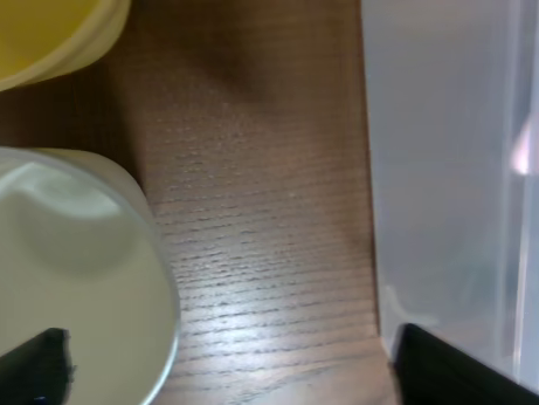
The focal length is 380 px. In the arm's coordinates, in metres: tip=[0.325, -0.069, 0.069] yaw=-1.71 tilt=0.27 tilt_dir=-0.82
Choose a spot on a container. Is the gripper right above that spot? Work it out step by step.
Container: at (4, 247)
Going straight down, the gripper lands at: (191, 242)
Offset right in the image ≈ -0.077 m
Offset up in the image ≈ 0.003 m
Image right, in the arm's axes = (cos(yaw), sin(yaw)) = (cos(-1.71), sin(-1.71)) = (-0.139, -0.990)
Image up, in the arm's axes = (-sin(yaw), cos(yaw)) = (0.990, -0.139)
Move = offset right · image right + offset up · image up = -0.077 · (-0.139, -0.990) + 0.003 · (0.990, -0.139) = (0.014, 0.076) m
Target = tip + move = (0.325, -0.069) + (0.014, 0.076) = (0.339, 0.007) m
Length of the move = √(0.014² + 0.076²) = 0.077 m
Lined up (within 0.02 m)? 0.077 ≥ 0.02, so no
